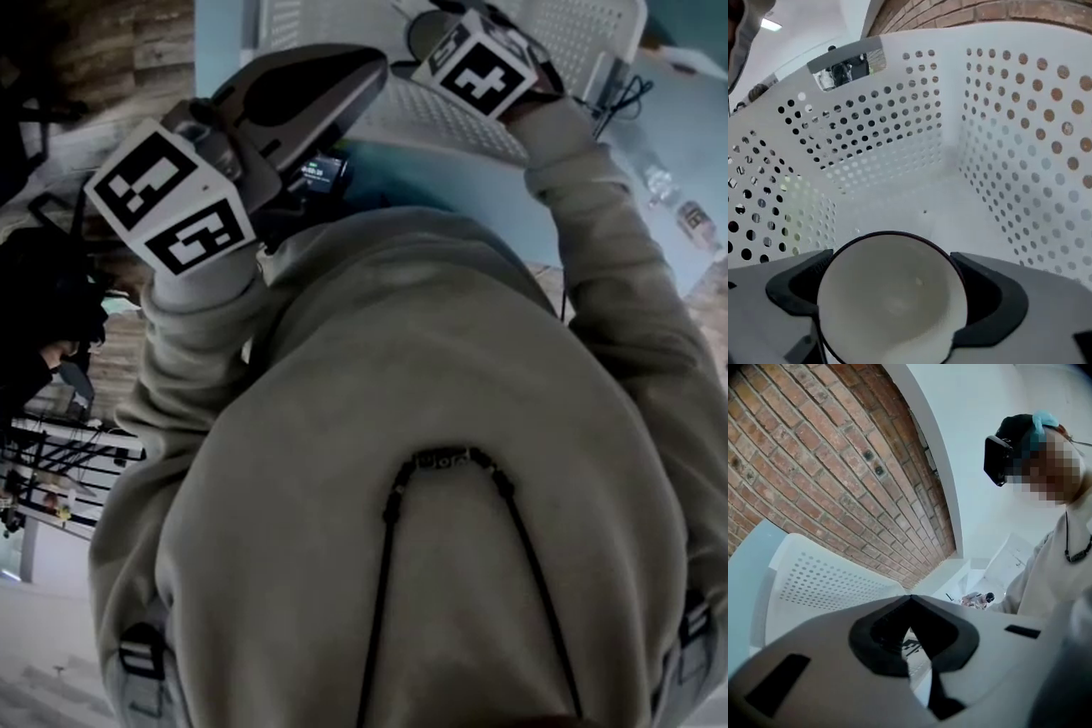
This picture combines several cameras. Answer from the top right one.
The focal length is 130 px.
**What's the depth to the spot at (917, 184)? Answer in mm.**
Estimated at 220 millimetres.

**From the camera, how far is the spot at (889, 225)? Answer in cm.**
Depth: 18.8 centimetres.

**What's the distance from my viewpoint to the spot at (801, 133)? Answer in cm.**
The camera is 11.7 centimetres from the spot at (801, 133).

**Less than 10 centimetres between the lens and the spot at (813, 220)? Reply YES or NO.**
NO

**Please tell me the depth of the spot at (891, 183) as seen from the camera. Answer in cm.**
It's 22.2 centimetres away.

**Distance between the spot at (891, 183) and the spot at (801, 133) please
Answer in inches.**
Around 6.1 inches.

